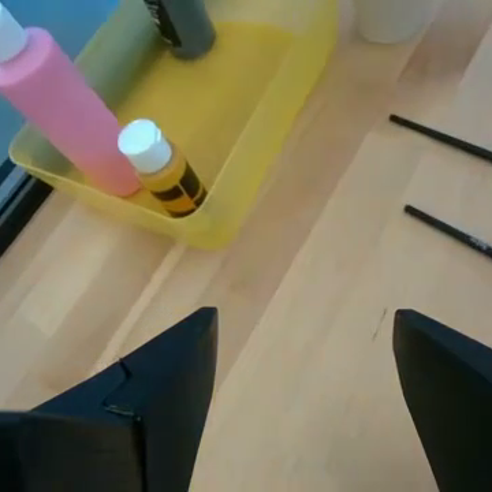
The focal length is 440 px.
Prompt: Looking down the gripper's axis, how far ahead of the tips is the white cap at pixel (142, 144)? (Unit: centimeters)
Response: 17.7 cm.

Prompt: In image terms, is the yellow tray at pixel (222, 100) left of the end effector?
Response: Yes.

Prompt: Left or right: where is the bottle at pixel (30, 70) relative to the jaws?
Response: Left for the bottle at pixel (30, 70).

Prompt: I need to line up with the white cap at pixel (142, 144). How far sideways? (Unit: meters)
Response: Looks like 0.084 m left.

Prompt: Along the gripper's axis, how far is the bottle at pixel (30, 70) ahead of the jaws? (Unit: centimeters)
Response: Approx. 19.0 cm.

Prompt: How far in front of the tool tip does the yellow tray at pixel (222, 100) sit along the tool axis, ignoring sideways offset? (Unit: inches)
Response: It's 13.0 in.

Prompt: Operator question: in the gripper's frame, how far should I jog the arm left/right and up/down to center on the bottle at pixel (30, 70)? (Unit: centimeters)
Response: Shift 15.2 cm left and 6.7 cm up.

